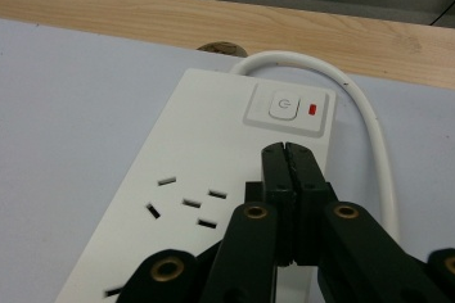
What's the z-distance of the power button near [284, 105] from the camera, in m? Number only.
0.137
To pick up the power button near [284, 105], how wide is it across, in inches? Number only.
0.5
